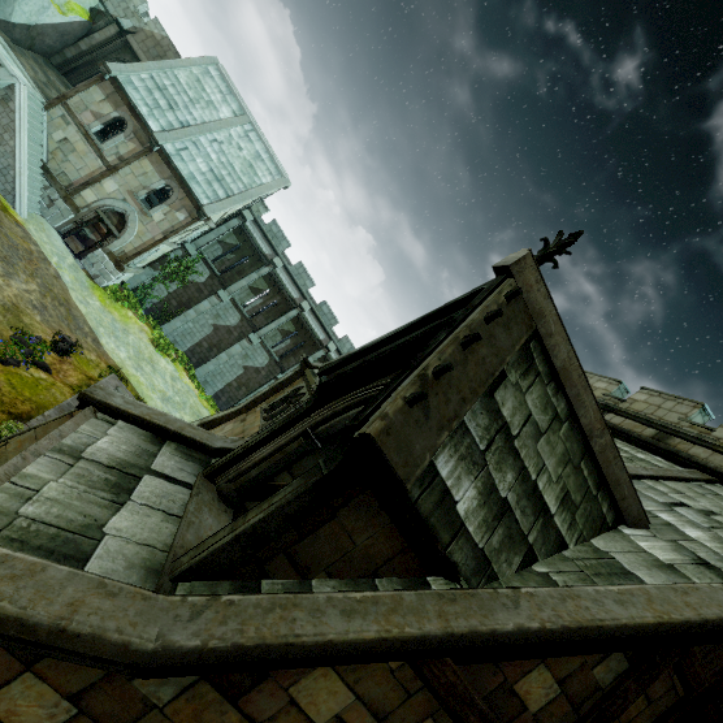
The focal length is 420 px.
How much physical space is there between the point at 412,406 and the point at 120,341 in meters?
23.1

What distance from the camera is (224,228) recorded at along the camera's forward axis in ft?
96.8

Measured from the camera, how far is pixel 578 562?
5.50m

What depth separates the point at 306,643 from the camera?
3438 mm

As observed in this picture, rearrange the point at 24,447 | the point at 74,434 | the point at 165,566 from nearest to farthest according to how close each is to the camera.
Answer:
1. the point at 165,566
2. the point at 74,434
3. the point at 24,447

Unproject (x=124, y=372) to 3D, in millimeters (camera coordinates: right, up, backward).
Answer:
(-11723, -570, -20977)

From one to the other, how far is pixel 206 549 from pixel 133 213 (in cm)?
2538

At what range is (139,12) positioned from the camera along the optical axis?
1074 inches

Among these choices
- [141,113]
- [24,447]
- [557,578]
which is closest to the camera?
[557,578]

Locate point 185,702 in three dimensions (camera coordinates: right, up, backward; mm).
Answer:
(-1503, -2926, -3552)

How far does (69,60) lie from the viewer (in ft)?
86.4

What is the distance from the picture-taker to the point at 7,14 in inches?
889

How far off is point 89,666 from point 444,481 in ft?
11.1

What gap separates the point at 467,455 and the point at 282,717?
10.1ft

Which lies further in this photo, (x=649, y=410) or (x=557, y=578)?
(x=649, y=410)

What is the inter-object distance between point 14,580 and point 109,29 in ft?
113

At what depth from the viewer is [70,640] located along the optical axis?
3.01 metres

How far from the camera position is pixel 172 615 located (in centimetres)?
350

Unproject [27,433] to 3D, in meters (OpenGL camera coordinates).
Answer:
(-5.17, -1.13, -6.60)

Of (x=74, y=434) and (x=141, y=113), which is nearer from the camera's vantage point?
(x=74, y=434)

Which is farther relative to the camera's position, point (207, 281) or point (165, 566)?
point (207, 281)

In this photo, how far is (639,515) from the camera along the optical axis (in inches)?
264

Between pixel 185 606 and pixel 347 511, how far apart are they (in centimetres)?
169
